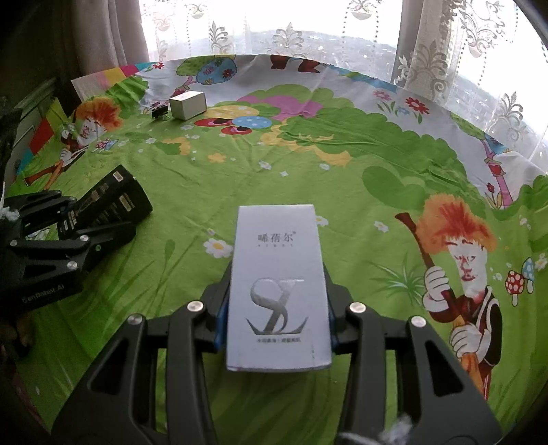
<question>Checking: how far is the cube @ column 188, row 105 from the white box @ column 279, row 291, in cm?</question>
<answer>29.6</answer>
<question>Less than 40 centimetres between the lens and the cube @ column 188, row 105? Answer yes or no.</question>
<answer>yes</answer>
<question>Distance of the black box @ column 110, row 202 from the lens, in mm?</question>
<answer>120</answer>
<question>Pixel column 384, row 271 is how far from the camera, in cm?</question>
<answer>12.6</answer>
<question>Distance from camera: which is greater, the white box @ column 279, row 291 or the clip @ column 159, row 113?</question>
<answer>clip</answer>
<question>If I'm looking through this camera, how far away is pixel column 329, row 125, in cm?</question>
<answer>24.5</answer>
